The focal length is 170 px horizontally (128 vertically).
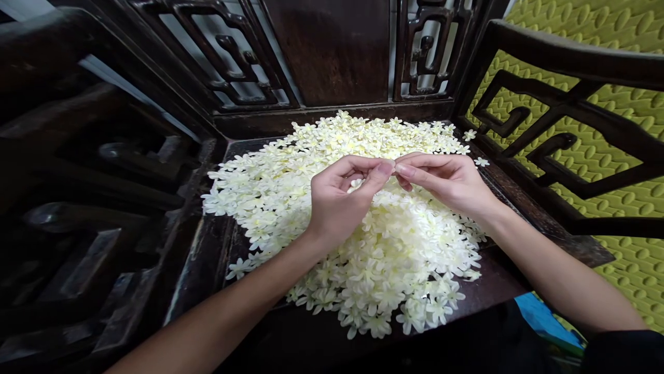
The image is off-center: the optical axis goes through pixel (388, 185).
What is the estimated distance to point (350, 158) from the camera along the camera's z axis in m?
0.168

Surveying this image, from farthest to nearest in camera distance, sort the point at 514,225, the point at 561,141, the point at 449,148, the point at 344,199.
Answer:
the point at 449,148 → the point at 561,141 → the point at 514,225 → the point at 344,199

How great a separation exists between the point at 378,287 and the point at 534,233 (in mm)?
189

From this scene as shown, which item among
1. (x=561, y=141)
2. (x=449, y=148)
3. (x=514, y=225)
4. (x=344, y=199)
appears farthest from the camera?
(x=449, y=148)

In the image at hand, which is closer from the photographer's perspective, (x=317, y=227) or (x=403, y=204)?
(x=317, y=227)

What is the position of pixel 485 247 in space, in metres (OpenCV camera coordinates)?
(0.151, 0.128, 0.262)

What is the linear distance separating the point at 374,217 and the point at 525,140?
33.0 cm

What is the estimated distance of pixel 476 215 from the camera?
0.190m

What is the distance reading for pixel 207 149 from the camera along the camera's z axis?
32.2 cm

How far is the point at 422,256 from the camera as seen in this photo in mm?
192

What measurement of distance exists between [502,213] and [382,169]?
0.142m

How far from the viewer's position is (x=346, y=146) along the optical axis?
0.306m

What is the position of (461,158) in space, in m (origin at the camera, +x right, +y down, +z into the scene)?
(0.077, -0.038, 0.179)

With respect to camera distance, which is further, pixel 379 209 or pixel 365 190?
pixel 379 209

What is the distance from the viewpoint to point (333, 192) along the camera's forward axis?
16.0 cm

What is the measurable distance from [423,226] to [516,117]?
311 millimetres

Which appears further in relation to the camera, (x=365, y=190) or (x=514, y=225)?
(x=514, y=225)

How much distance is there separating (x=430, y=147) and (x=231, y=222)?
15.99 inches

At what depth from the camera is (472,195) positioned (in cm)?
16.5

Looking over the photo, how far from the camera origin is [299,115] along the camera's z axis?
36.1cm

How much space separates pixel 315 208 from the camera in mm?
160

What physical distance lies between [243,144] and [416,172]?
0.418m

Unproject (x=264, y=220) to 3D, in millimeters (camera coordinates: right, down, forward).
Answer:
(-184, 68, 247)
